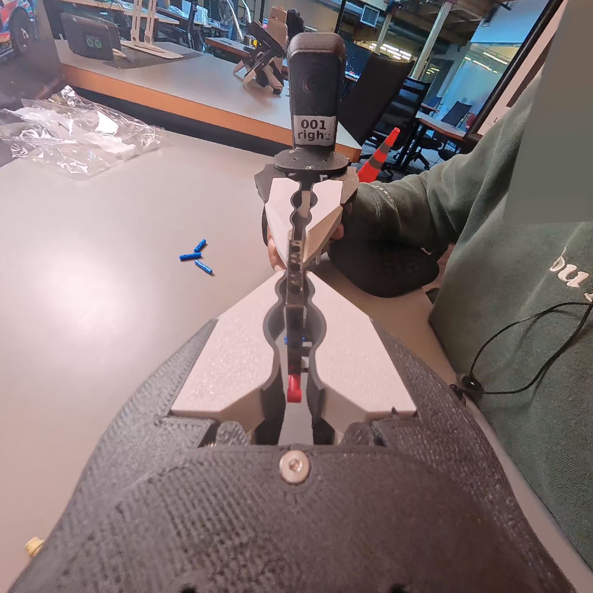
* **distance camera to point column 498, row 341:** 226 millimetres.
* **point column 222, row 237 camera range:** 328 millimetres.
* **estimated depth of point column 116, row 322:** 208 millimetres.
